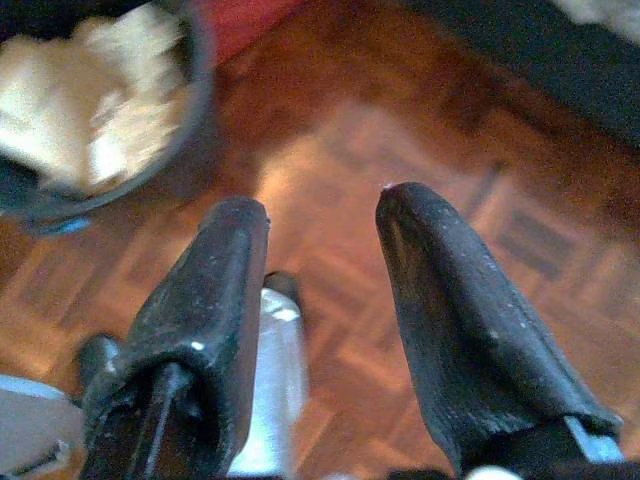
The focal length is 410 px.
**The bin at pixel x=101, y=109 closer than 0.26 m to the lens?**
no

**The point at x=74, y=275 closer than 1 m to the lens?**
yes

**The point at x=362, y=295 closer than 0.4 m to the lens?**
no

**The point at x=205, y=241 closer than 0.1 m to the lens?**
yes

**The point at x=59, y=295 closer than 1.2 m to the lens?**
yes

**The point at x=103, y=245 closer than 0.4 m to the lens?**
no

